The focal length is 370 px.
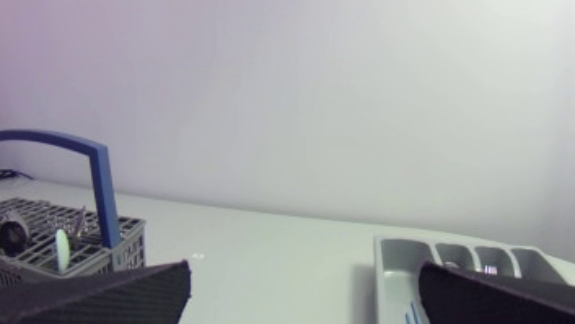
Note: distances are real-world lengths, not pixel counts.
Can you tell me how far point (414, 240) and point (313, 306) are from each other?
0.646 feet

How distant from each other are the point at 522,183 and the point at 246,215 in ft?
2.08

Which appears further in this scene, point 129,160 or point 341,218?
point 129,160

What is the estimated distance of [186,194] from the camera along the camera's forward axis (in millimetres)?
858

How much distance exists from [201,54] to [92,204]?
424mm

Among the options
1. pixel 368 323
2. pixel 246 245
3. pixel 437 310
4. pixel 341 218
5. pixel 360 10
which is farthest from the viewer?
pixel 341 218

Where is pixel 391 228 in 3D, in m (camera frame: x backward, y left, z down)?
(-0.767, -0.224, 0.143)

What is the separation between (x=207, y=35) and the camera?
2.571 ft

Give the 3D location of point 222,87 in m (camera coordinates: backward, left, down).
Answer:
(-0.801, 0.145, -0.166)

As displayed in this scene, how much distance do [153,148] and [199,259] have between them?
39.3cm

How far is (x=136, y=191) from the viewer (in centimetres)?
88.0

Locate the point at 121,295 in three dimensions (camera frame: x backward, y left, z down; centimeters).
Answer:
(-6.6, 3.4, 2.6)

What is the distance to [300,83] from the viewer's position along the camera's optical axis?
0.78 metres

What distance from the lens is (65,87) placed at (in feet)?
2.83

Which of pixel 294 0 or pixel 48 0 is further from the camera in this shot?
pixel 48 0

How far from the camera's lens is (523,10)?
66.5 centimetres

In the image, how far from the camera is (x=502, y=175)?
73.8 cm

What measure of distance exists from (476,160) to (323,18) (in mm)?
454

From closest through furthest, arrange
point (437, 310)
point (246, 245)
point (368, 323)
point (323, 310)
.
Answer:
point (437, 310) < point (368, 323) < point (323, 310) < point (246, 245)

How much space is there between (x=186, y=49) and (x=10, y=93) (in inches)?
25.14

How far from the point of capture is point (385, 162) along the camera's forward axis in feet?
2.54

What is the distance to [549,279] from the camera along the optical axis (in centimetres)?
42.7
